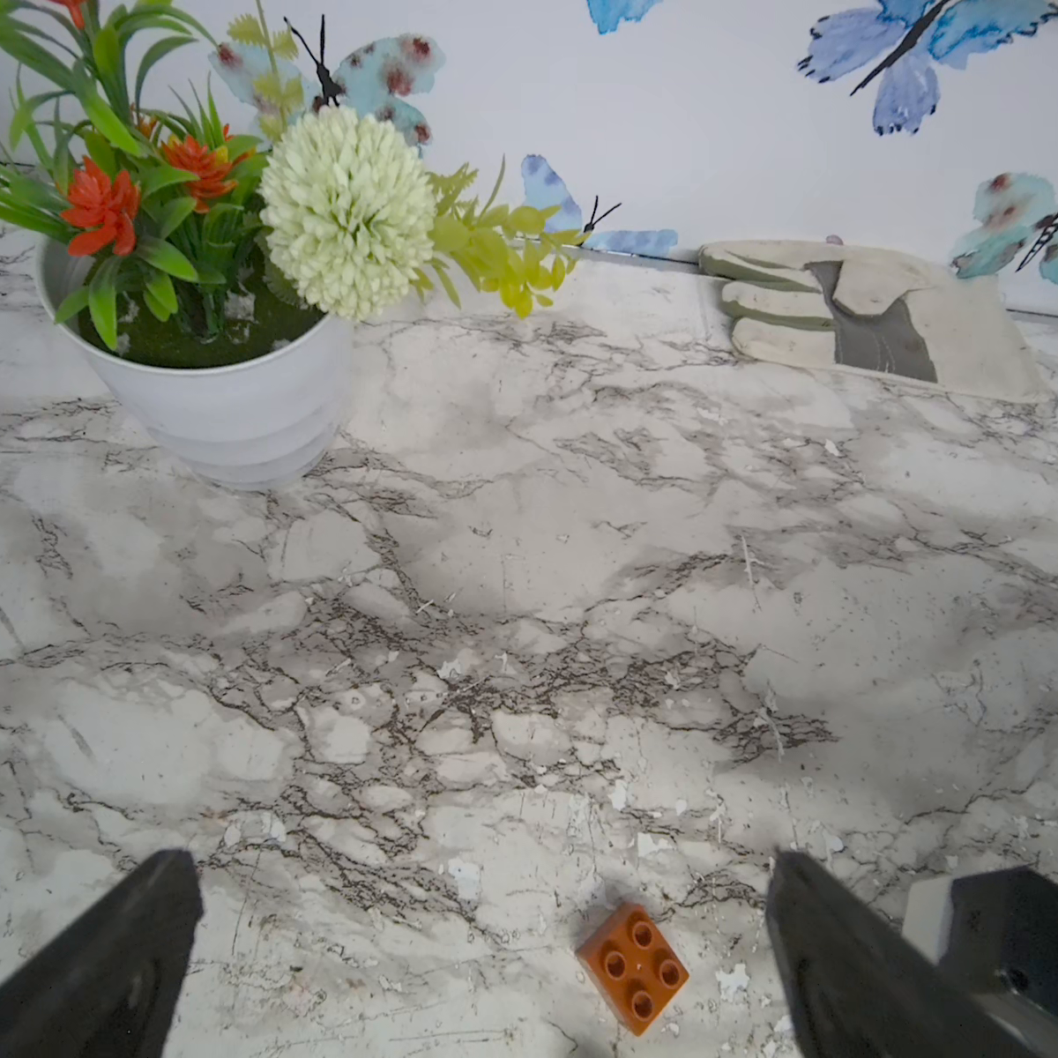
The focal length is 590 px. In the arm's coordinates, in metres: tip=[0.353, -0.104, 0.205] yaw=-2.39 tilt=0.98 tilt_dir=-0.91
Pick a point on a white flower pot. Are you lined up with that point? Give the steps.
White flower pot: at (249, 420)
Where the gripper would land, going straight down: (410, 884)
Gap right in the image ≈ -0.083 m
Gap up in the image ≈ 0.166 m
Image right, in the arm's axes = (cos(yaw), sin(yaw)) = (cos(-2.39), sin(-2.39)) = (-0.731, -0.683)
Image up, in the arm's axes = (-sin(yaw), cos(yaw)) = (0.683, -0.731)
Move = gap right × image right + gap up × image up = -0.083 × (-0.731, -0.683) + 0.166 × (0.683, -0.731) = (0.174, -0.065) m
Target = tip + move = (0.353, -0.104) + (0.174, -0.065) = (0.527, -0.169) m
Distance to move = √(0.174² + (-0.065)²) = 0.186 m
Lined up (within 0.02 m)? 0.186 ≥ 0.02, so no
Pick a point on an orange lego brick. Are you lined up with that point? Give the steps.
Orange lego brick: at (637, 972)
Where the gripper would land, going straight down: (410, 884)
Gap right in the image ≈ 0.093 m
Gap up in the image ≈ -0.029 m
Image right, in the arm's axes = (cos(yaw), sin(yaw)) = (cos(-2.39), sin(-2.39)) = (-0.731, -0.683)
Image up, in the arm's axes = (-sin(yaw), cos(yaw)) = (0.683, -0.731)
Move = gap right × image right + gap up × image up = 0.093 × (-0.731, -0.683) + (-0.029) × (0.683, -0.731) = (-0.088, -0.042) m
Target = tip + move = (0.353, -0.104) + (-0.088, -0.042) = (0.265, -0.146) m
Distance to move = √((-0.088)² + (-0.042)²) = 0.098 m
Lined up (within 0.02 m)? 0.098 ≥ 0.02, so no
